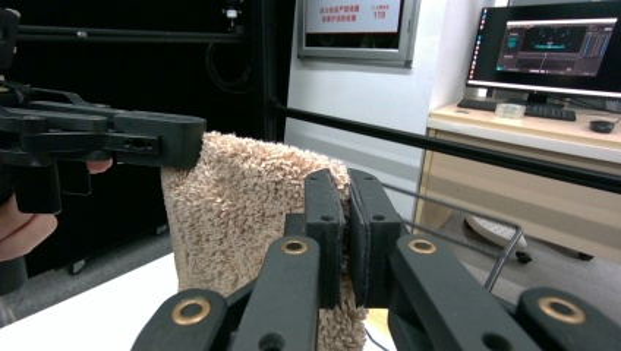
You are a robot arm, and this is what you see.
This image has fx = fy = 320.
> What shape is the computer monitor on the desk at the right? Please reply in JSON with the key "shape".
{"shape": "rectangular"}
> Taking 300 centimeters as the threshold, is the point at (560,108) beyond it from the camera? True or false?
False.
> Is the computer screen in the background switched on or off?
The computer screen is switched on.
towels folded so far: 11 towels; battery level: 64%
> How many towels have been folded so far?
So far, 11 towels have been folded.
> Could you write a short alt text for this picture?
Black robotic grippers hold up a fluffy beige cloth in a room with a desk and computer.
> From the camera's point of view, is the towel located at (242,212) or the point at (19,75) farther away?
The point at (19,75).
